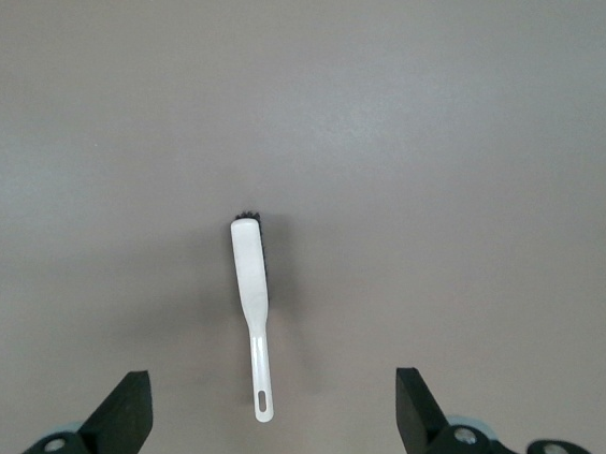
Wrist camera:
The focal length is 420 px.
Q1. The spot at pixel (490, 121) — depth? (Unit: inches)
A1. 23.0 in

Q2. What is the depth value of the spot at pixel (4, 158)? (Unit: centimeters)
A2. 59.4 cm

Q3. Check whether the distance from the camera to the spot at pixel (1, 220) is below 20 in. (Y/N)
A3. N

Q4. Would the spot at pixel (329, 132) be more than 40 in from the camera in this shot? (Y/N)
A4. N

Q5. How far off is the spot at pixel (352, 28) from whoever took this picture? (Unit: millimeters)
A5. 567 mm

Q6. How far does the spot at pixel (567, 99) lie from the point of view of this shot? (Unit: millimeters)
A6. 580 mm

